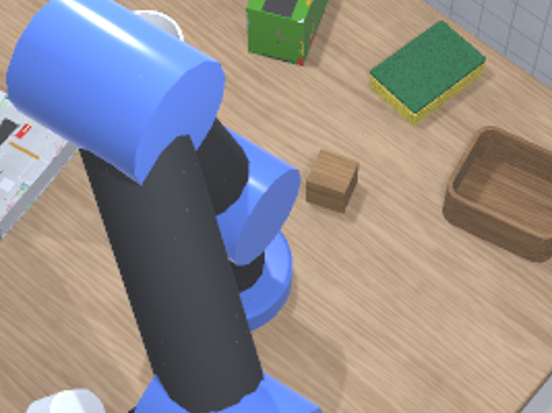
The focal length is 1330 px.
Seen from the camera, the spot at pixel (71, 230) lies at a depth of 1.35 metres.
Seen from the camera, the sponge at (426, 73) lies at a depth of 1.40 metres.
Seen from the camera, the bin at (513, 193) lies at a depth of 1.36 metres.
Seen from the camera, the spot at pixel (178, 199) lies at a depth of 0.91 metres.
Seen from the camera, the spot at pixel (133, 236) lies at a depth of 0.91 metres.
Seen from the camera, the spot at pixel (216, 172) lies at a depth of 1.04 metres.
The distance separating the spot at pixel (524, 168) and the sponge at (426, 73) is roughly 0.15 metres.
